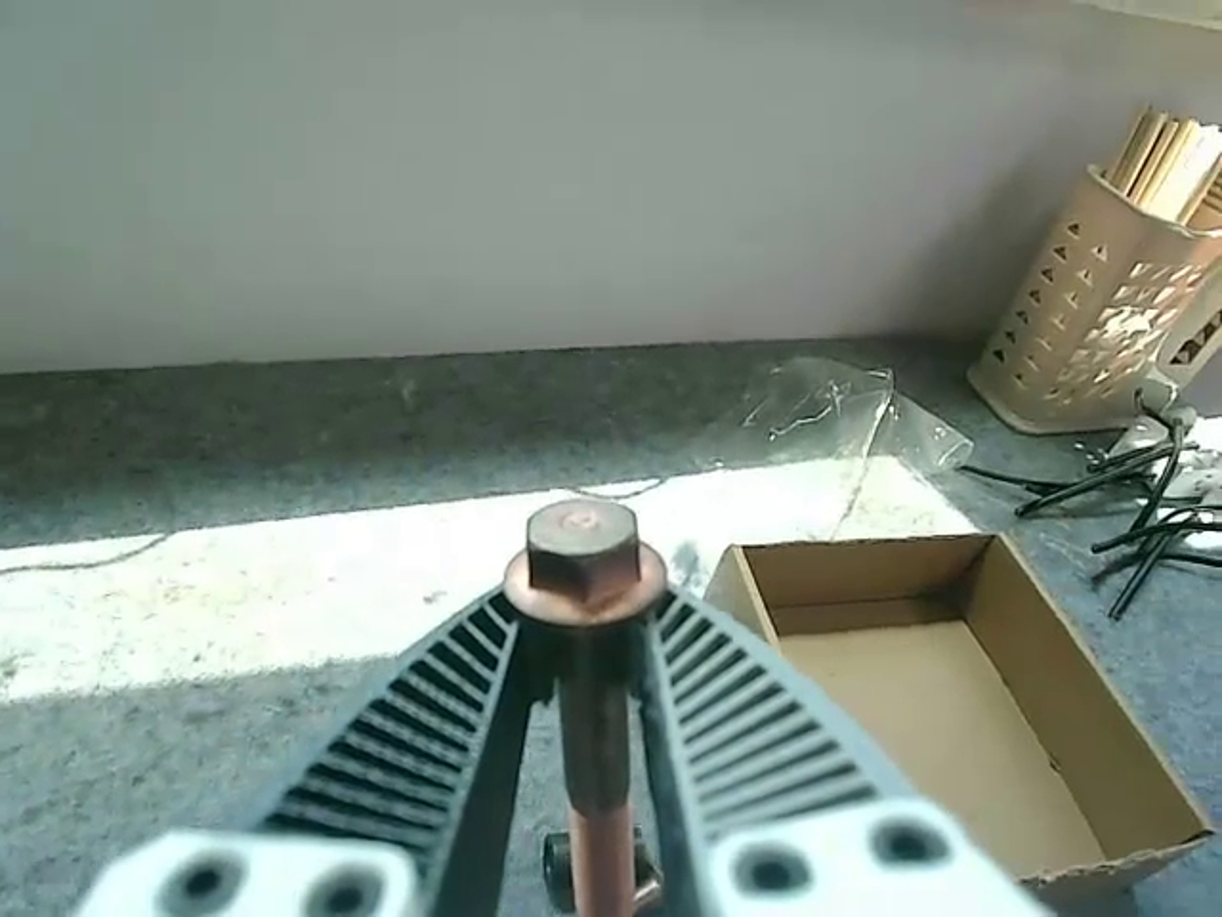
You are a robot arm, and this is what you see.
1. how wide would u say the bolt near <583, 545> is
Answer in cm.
1.4 centimeters
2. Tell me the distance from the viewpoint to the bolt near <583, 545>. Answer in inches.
4.3 inches
